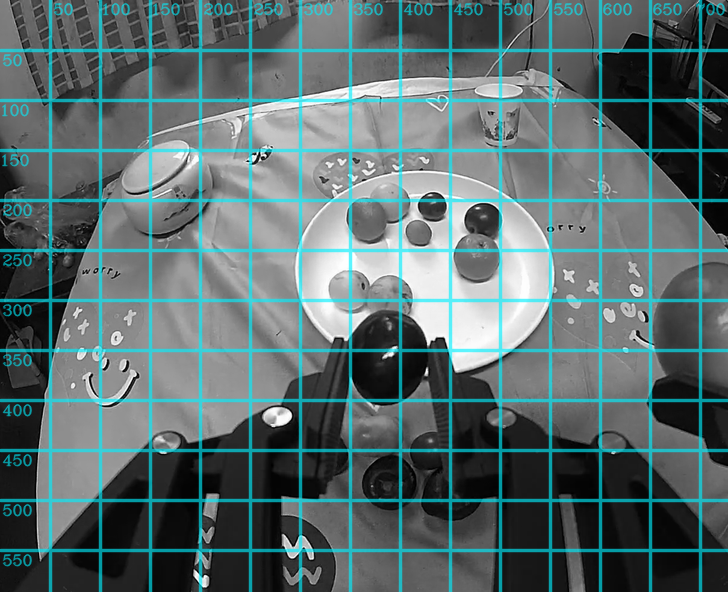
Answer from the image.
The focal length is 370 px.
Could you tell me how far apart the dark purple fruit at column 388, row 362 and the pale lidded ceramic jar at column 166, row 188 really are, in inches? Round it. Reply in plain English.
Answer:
Around 16 inches, point to point.
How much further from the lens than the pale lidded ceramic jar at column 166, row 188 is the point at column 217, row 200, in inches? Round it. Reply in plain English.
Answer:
Estimated 3 inches.
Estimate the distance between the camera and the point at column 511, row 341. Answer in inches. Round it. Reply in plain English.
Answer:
It's roughly 11 inches from the lens.
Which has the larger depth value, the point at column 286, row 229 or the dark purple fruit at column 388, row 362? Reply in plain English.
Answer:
The point at column 286, row 229, by depth.
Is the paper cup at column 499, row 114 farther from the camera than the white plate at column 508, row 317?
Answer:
yes
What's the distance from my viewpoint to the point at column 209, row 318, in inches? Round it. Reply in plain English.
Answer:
Depth: 14 inches.
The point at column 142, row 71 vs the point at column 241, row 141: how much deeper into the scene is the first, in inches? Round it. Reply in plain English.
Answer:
Looks like 11 inches.
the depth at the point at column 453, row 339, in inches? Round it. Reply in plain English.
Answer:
13 inches from the camera.
